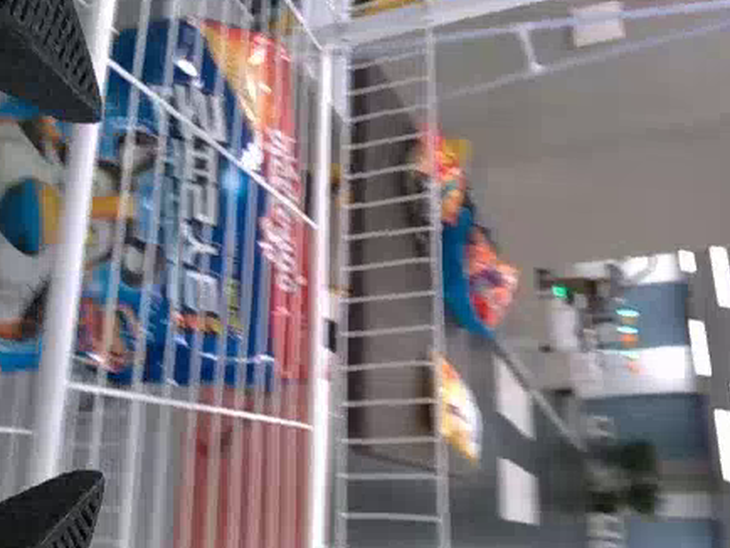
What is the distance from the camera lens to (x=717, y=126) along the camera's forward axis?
1.572 metres

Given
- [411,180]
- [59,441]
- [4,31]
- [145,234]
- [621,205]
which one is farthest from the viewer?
[621,205]

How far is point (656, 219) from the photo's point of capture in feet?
6.358

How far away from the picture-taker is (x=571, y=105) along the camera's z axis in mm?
1699

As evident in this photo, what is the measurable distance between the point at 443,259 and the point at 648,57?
0.732m

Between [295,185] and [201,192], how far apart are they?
8.4cm

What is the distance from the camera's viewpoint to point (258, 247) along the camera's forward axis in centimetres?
49.4

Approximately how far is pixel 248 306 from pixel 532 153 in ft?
4.581

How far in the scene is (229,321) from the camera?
1.575 feet

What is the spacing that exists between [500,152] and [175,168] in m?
1.403

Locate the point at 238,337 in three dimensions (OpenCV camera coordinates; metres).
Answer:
(-0.092, 0.046, 0.483)

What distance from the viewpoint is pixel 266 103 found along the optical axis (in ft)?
1.678

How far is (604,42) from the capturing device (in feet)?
5.508

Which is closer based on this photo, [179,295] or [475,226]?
[179,295]

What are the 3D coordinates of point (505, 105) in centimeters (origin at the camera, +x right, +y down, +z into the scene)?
(37.3, -45.0, 177.5)

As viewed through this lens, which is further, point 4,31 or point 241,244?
point 241,244

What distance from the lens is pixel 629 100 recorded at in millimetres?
1634

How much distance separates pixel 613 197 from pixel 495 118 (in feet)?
1.354

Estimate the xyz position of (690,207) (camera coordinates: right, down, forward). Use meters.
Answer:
(0.920, -0.188, 1.867)

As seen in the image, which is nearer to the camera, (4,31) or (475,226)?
(4,31)

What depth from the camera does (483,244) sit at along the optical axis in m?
1.601

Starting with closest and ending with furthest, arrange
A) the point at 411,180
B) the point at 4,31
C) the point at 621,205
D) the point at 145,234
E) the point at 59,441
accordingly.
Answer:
the point at 4,31 → the point at 59,441 → the point at 145,234 → the point at 411,180 → the point at 621,205

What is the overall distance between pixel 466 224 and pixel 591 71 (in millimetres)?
533
